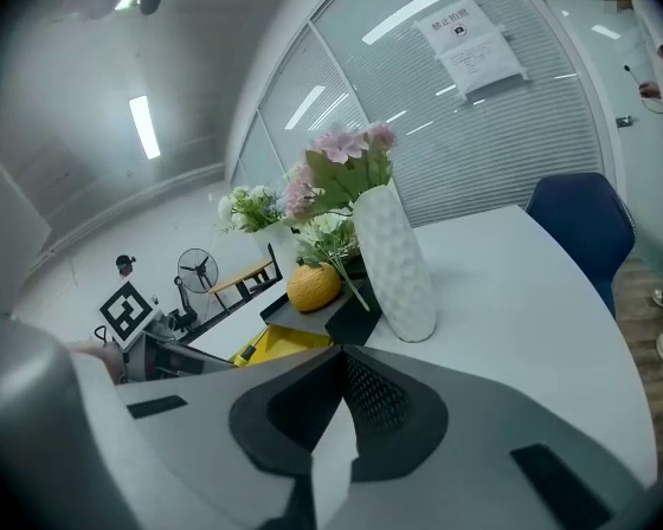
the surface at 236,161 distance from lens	258.2 centimeters.
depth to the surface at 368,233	18.7 centimeters.
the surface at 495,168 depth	56.7 centimeters.
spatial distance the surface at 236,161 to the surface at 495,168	337.1 centimeters.
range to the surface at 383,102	76.0 centimeters.
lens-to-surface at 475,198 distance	70.4 centimeters.
